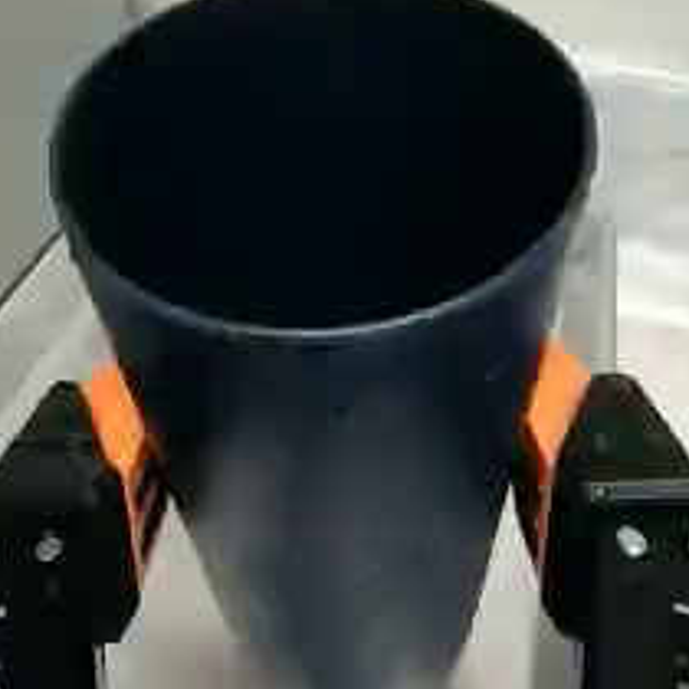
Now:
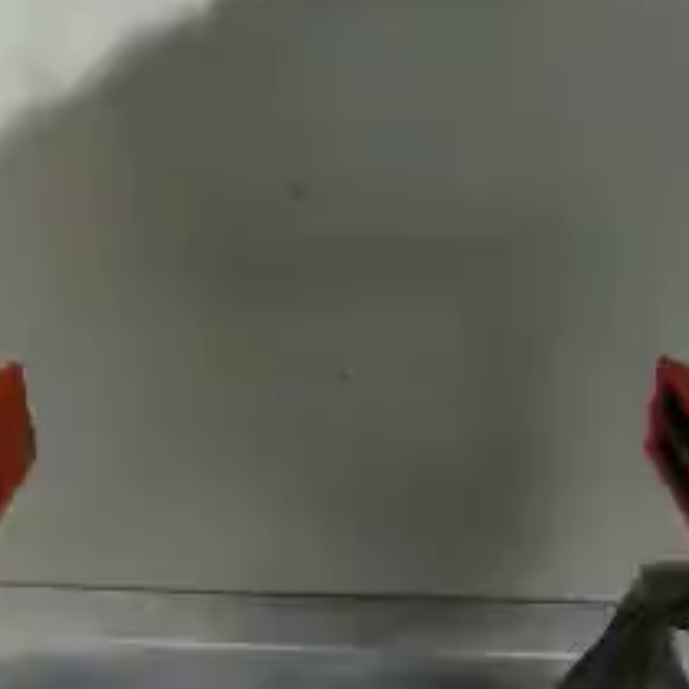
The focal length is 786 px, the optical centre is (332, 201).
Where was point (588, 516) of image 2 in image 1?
out of view
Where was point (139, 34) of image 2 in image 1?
out of view
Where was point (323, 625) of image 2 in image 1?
out of view
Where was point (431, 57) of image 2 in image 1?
out of view
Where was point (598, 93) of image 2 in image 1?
out of view
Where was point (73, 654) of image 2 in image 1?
out of view
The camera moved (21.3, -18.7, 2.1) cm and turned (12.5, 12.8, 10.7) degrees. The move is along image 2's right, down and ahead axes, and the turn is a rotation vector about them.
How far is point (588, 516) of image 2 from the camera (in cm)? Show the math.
In image 1: out of view, so can't triangulate
Estimated depth ≈ 32.5 cm
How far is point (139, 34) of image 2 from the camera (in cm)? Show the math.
In image 1: out of view, so can't triangulate
Estimated depth ≈ 23.6 cm
